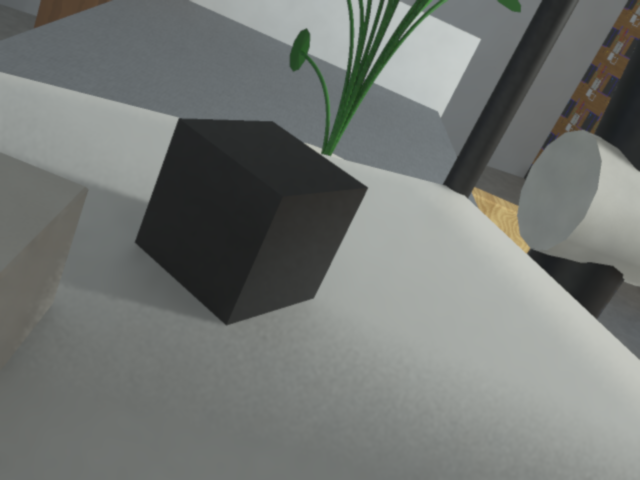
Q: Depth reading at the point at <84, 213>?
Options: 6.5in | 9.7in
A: 9.7in
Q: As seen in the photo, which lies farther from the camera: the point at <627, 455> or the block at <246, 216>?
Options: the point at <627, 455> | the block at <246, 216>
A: the point at <627, 455>
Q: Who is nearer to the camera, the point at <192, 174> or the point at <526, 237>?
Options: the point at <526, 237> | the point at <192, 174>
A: the point at <192, 174>
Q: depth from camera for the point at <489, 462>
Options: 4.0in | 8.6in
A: 8.6in
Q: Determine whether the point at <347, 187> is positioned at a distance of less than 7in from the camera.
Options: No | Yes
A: No
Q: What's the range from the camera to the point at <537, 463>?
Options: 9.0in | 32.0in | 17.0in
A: 9.0in
